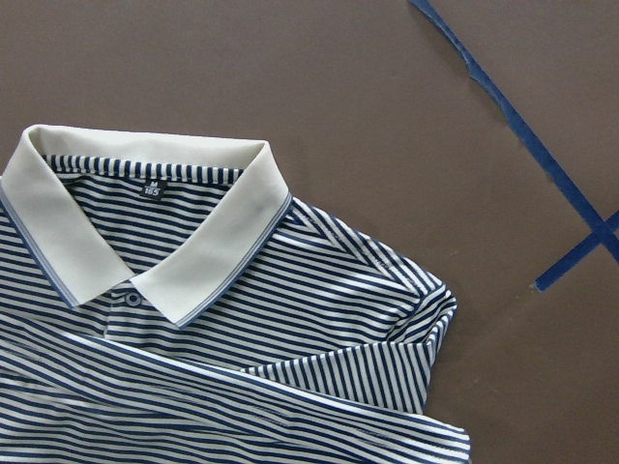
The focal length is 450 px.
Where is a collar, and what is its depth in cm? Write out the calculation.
Position in the image: (82, 266)
Edge pixels: (12, 218), (268, 236)
Span in the image = √((268 − 12)² + (236 − 218)²) = 257 px
Real span ≈ 16.2 cm
Depth = focal length × real span ÷ span in the image = 450 × 16.2 ÷ 257 = 28.4 cm
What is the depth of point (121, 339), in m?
0.286
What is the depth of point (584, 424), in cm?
31.3
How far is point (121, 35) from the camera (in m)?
0.295
